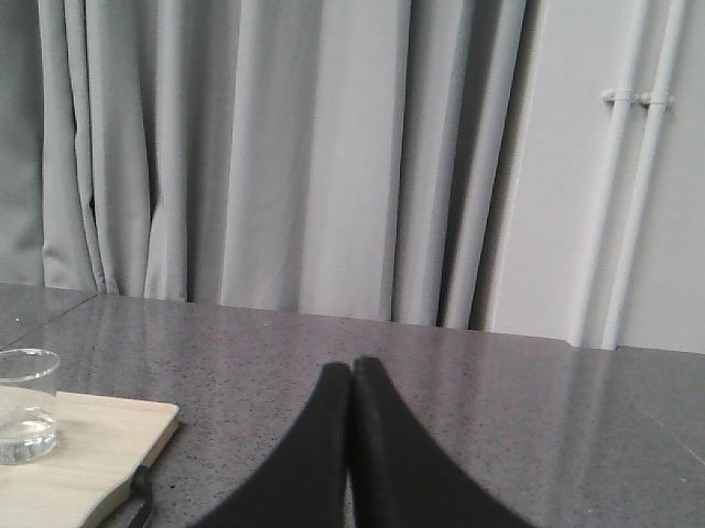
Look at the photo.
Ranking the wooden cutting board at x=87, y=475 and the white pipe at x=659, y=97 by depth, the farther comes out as the white pipe.
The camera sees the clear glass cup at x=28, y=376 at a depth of 0.345 m.
